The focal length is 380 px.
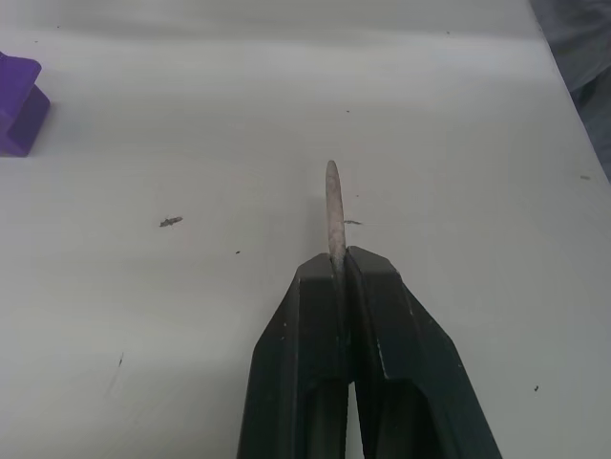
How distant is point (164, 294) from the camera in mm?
113

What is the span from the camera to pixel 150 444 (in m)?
0.093

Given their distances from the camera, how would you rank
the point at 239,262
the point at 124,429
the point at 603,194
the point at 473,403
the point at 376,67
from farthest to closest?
1. the point at 376,67
2. the point at 603,194
3. the point at 239,262
4. the point at 124,429
5. the point at 473,403

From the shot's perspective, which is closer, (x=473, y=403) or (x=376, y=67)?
(x=473, y=403)

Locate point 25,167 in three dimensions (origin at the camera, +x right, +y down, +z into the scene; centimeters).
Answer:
(-10.3, -2.2, 13.6)

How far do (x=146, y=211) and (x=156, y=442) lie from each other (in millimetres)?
71

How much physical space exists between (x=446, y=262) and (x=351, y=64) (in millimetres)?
104

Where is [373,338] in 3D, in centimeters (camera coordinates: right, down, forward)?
(1.2, 1.9, 6.4)

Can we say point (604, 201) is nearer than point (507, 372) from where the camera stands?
No

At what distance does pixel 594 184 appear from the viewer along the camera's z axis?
146mm

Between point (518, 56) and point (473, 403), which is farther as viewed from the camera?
point (518, 56)

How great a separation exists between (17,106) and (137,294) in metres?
0.078

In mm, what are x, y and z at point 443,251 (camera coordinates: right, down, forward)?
(46, 8, 126)

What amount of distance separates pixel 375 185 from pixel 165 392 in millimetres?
95

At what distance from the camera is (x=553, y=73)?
18.1cm

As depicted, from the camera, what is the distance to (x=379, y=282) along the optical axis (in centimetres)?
7.5

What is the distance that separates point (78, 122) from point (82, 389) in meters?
0.104

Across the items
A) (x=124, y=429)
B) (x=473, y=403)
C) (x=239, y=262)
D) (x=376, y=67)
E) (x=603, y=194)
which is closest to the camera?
(x=473, y=403)

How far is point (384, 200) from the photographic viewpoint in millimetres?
135

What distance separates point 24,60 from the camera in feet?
0.436

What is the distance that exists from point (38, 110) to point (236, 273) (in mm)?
105

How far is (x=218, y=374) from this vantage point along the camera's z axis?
102mm

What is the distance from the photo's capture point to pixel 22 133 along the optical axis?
0.442ft
